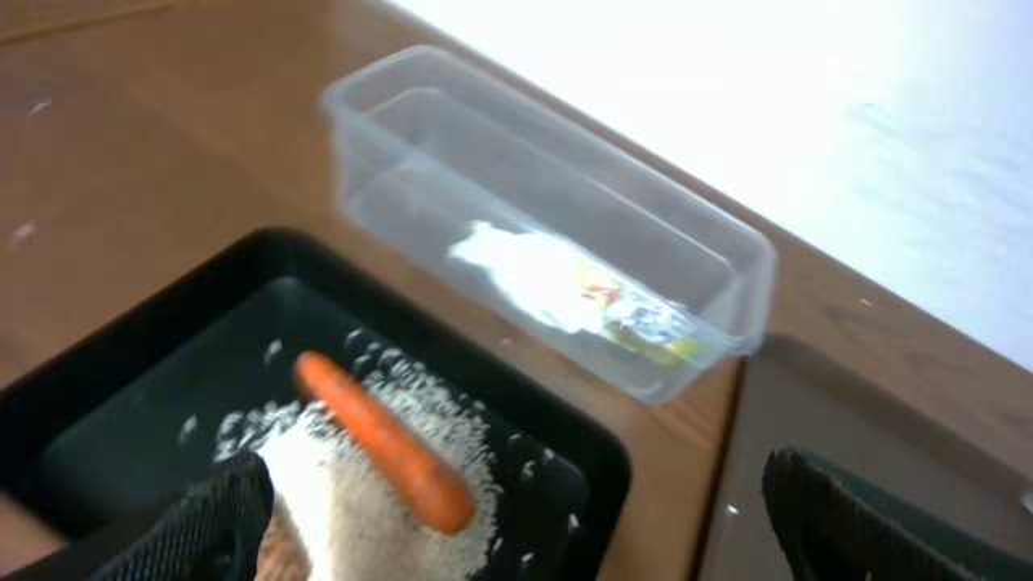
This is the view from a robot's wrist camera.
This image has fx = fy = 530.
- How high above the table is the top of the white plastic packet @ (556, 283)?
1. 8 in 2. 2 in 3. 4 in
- 3. 4 in
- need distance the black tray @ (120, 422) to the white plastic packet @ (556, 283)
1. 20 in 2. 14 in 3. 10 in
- 3. 10 in
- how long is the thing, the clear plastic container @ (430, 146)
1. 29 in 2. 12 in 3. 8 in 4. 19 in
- 2. 12 in
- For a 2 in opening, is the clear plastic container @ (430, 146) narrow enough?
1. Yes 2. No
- 2. No
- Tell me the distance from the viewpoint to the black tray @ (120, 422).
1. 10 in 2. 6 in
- 1. 10 in
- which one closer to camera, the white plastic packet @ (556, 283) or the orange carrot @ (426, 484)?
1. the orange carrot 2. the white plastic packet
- 1. the orange carrot
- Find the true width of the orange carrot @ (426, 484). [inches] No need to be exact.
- 1 in
